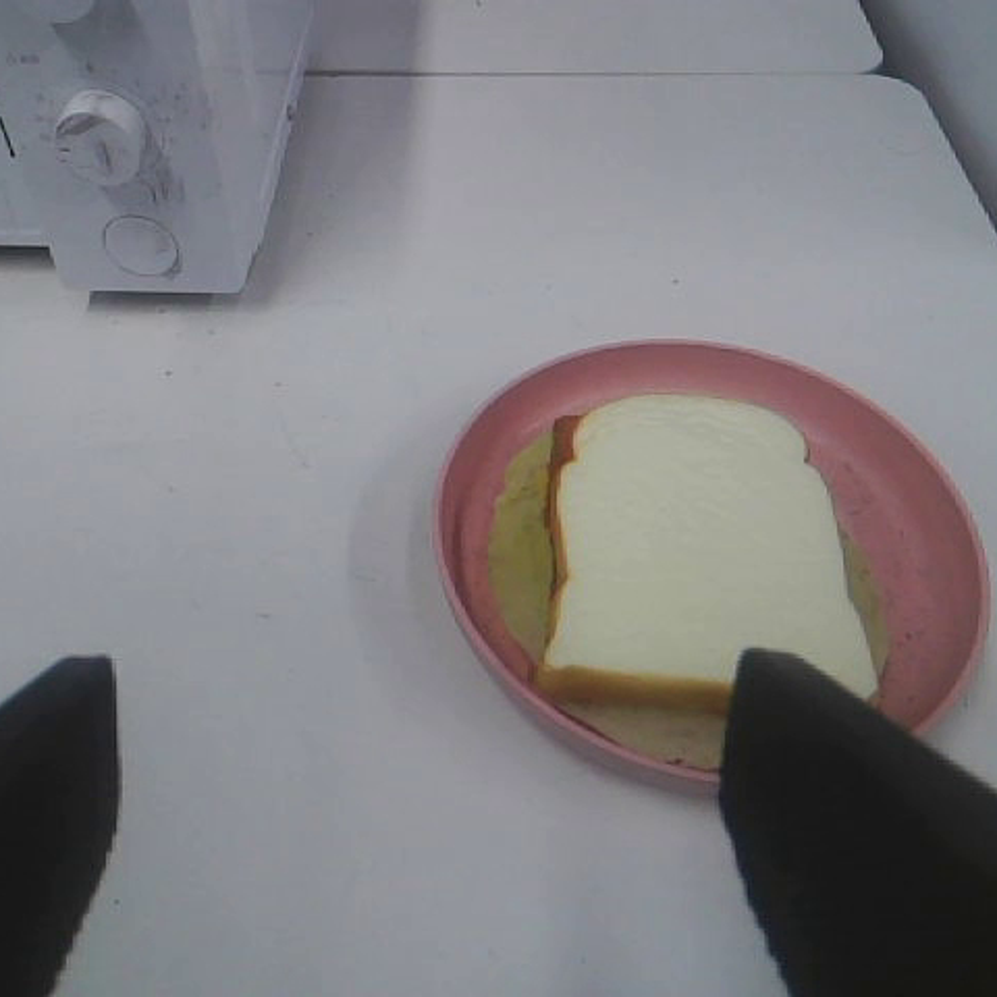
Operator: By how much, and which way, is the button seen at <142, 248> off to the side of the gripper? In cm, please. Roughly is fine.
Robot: 13cm left
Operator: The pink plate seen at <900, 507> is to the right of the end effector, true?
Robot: yes
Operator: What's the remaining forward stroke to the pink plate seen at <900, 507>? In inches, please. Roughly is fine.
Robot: around 11in
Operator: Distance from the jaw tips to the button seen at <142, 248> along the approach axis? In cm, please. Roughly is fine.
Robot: around 41cm
